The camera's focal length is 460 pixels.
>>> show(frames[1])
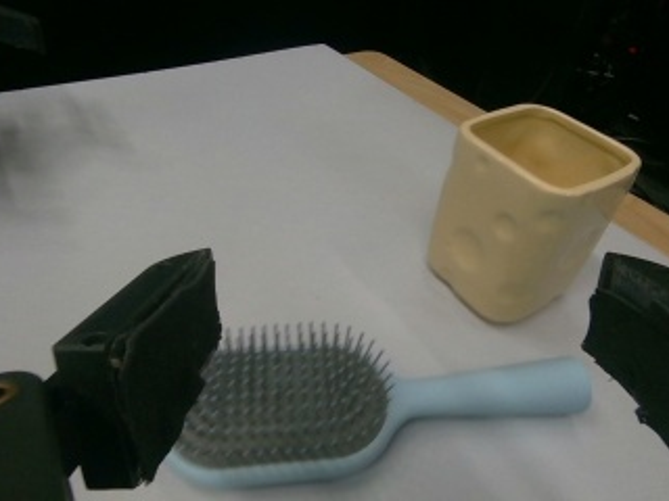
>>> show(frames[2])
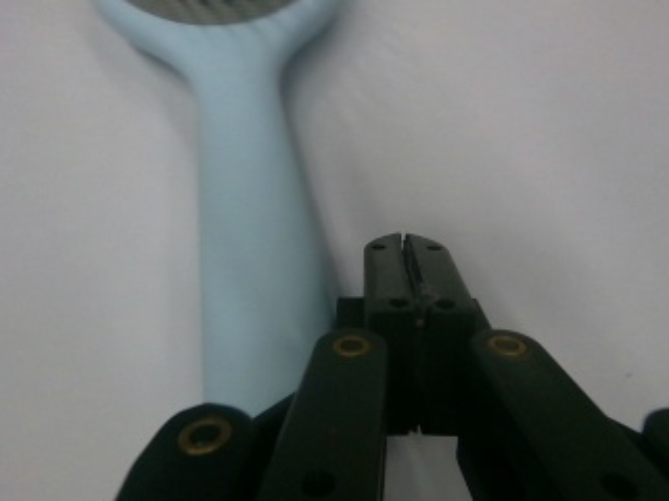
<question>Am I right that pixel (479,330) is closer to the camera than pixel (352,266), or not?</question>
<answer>Yes.</answer>
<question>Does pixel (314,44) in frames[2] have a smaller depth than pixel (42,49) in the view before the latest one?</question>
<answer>Yes.</answer>
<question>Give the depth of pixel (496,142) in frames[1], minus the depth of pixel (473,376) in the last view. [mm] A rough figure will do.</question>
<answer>219 mm.</answer>
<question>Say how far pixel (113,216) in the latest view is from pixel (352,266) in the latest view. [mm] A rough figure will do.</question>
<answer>~60 mm.</answer>
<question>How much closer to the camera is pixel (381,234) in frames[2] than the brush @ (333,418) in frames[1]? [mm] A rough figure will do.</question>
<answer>96 mm.</answer>
